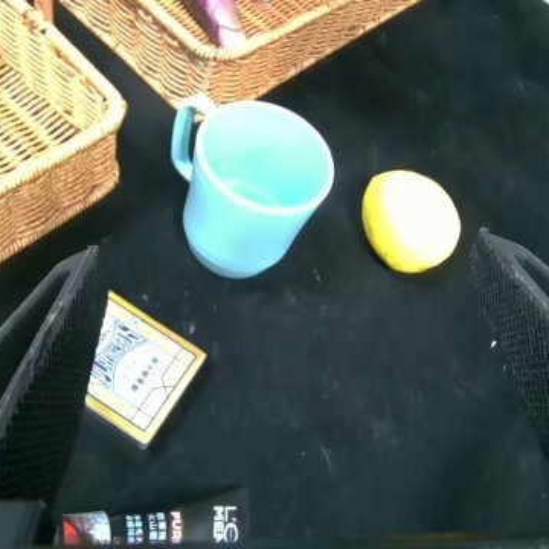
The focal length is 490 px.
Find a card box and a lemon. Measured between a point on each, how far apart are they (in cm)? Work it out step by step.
Card box: pixel (136, 374), depth ~ 27.6 cm
Lemon: pixel (410, 221), depth ~ 34.5 cm
Gap across the image ~ 20.0 cm
Depth gap = 34.5 - 27.6 = 6.9 cm
Straight-line distance = sqrt(gap across the image**2 + depth gap**2) = sqrt(20.0**2 + 6.9**2) = 21.2 cm
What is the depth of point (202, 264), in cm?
33.9
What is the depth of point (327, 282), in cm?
35.6
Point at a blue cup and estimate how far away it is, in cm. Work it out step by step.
Location: (250, 174)
Edge pixels: (249, 277), (253, 101)
Size in the image = sqrt((253 - 249)**2 + (277 - 101)**2) = 176 px
Actual size ~ 11.1 cm
Depth = focal length * actual size / size in the image = 490 * 11.1 / 176 = 30.9 cm
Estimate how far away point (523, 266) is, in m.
0.10
